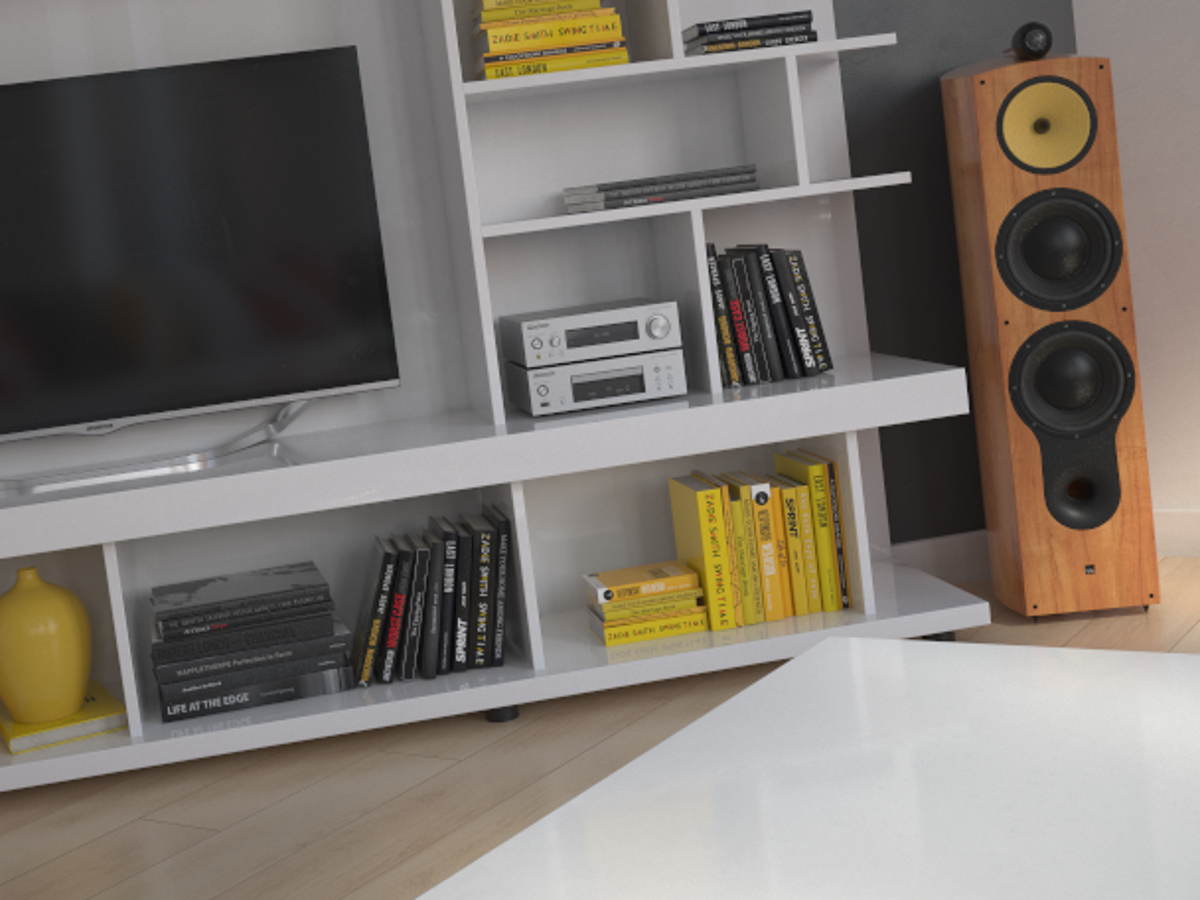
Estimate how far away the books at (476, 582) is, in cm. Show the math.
Opposite edges: (477, 514), (485, 666)
Physical size ≈ 27.5 cm
Size in pixels = sqrt((485 - 477)^2 + (666 - 514)^2) = 152 px
Focal length ≈ 1750 px
Distance = focal length * physical size / size in pixels = 1750 * 27.5 / 152 = 316.6 cm
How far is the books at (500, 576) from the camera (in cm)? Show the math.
Opposite edges: (494, 505), (502, 664)
Physical size ≈ 29.0 cm
Size in pixels = sqrt((502 - 494)^2 + (664 - 505)^2) = 159 px
Distance = focal length * physical size / size in pixels = 1750 * 29.0 / 159 = 319.2 cm
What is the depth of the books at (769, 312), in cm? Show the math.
Opposite edges: (747, 245), (782, 378)
Physical size ≈ 26.0 cm
Size in pixels = sqrt((782 - 747)^2 + (378 - 245)^2) = 138 px
Distance = focal length * physical size / size in pixels = 1750 * 26.0 / 138 = 329.7 cm
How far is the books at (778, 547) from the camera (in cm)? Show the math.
Opposite edges: (772, 482), (788, 616)
Physical size ≈ 25.1 cm
Size in pixels = sqrt((788 - 772)^2 + (616 - 482)^2) = 135 px
Distance = focal length * physical size / size in pixels = 1750 * 25.1 / 135 = 325.4 cm
